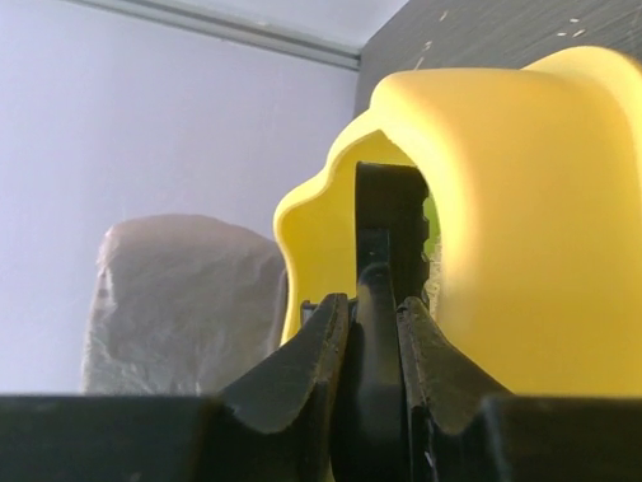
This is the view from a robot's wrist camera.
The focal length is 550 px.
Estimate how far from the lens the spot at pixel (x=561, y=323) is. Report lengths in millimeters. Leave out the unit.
150
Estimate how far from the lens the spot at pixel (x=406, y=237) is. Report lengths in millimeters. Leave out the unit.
192
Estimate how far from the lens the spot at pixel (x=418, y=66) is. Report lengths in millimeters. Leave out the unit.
579
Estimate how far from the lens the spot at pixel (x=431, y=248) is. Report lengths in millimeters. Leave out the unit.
201
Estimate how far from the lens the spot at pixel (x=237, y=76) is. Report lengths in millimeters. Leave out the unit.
854
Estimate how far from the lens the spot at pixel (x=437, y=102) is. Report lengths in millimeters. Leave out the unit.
172
